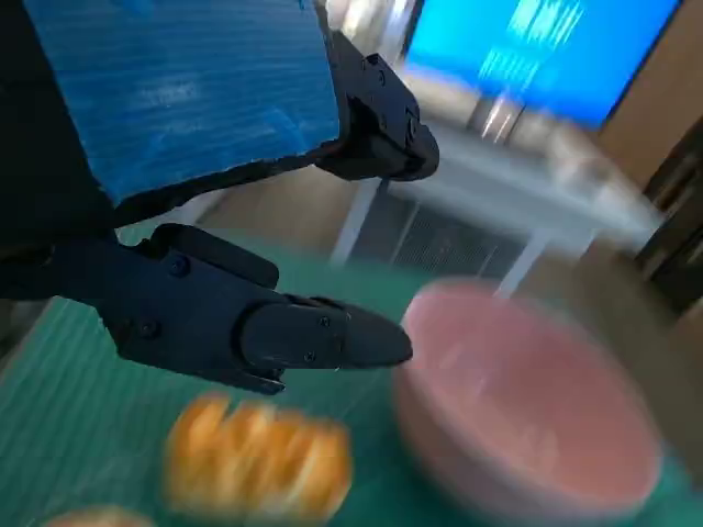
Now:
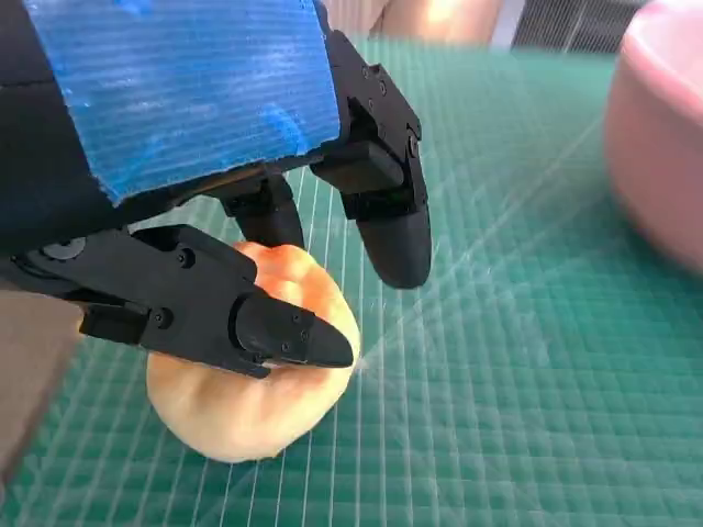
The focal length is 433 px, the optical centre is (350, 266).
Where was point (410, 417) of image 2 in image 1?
out of view
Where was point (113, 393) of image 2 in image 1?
out of view
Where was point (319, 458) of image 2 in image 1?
out of view
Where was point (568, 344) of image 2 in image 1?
out of view
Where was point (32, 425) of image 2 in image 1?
out of view
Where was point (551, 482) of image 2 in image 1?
out of view
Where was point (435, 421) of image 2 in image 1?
out of view
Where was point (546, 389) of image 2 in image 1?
out of view
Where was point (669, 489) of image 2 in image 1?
out of view
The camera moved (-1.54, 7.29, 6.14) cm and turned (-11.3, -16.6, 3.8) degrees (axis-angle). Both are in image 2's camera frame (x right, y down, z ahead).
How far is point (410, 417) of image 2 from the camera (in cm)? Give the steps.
In image 1: out of view, so can't triangulate
Depth ≈ 18.7 cm
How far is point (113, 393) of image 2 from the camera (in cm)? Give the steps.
In image 1: out of view, so can't triangulate
Depth ≈ 18.0 cm
